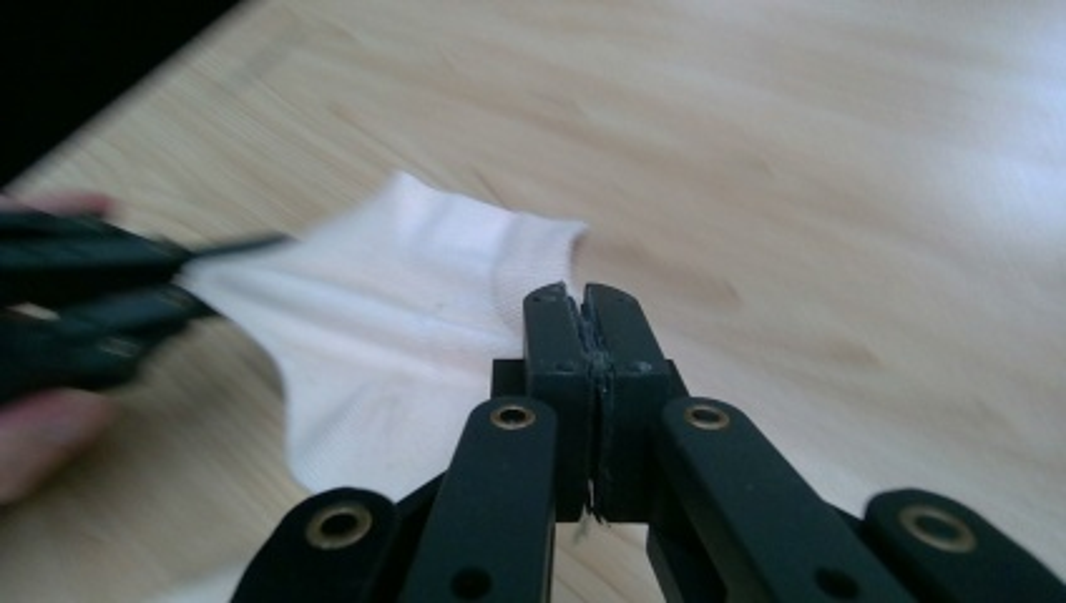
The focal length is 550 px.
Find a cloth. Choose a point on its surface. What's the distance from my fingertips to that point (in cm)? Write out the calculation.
Where the fingertips would meet: at (575, 332), depth ~ 11.2 cm
Cloth: at (370, 310), depth ~ 21.9 cm
Ahead = object depth - fingertip depth = 21.9 - 11.2 = 10.7 cm
Right of the fingertips ~ -7.3 cm
Down from the fingertips ~ -0.3 cm
Distance = sqrt(ahead**2 + right**2 + down**2) = sqrt(10.7**2 + (-7.3)**2 + (-0.3)**2) = 13.0 cm
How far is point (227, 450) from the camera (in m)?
0.22
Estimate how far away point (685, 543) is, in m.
0.07
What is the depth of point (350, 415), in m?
0.21
